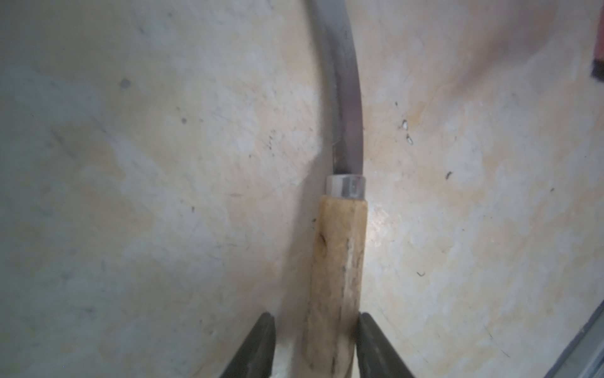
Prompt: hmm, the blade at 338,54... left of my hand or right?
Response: Right

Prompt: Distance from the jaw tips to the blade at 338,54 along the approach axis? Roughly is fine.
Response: 4 centimetres

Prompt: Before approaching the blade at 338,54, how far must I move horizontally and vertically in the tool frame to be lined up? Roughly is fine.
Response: Right by 1 centimetre, up by 10 centimetres

